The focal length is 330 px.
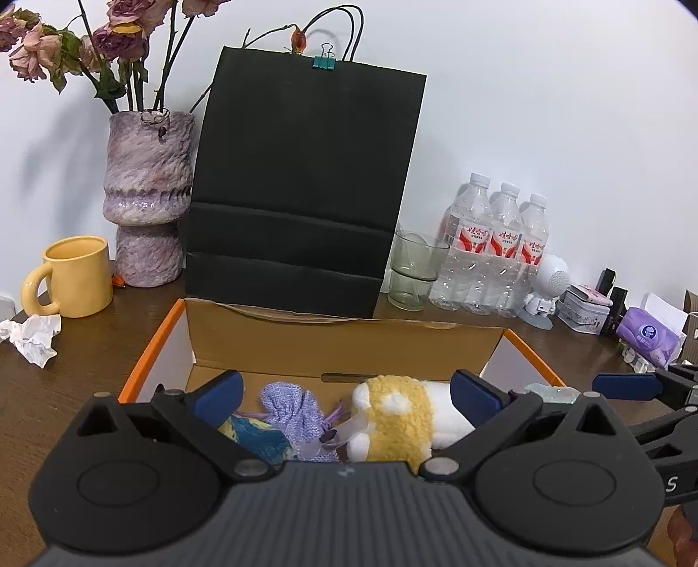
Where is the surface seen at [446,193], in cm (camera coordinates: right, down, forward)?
(16.3, -16.2, 50.2)

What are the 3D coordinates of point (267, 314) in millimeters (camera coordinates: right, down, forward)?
(-69, 19, 276)

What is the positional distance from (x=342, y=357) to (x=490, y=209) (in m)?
0.358

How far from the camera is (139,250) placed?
374 millimetres

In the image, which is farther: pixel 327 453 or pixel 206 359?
pixel 206 359

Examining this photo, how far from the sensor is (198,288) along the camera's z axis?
392 millimetres

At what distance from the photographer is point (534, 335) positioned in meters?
0.504

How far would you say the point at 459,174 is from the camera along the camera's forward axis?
0.489m

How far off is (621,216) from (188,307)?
83.8 cm

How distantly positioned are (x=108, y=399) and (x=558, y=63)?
0.731 meters

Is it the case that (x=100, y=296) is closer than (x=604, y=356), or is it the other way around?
(x=100, y=296)

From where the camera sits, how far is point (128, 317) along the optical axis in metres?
0.330

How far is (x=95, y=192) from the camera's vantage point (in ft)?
1.397

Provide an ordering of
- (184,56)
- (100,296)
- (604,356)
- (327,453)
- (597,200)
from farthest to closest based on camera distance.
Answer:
(597,200) > (604,356) > (184,56) > (100,296) > (327,453)

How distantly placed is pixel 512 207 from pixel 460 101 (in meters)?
0.195

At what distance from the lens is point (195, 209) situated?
35.8 cm

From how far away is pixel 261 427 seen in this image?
16.8 centimetres

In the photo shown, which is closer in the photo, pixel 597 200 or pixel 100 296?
pixel 100 296

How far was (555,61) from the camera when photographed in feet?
1.302

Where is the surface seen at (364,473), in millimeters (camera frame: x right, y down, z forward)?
(3, 36, 58)

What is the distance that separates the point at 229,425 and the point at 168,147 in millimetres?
343

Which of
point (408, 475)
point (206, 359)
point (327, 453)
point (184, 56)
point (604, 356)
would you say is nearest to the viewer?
point (408, 475)

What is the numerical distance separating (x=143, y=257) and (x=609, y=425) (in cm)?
48.0
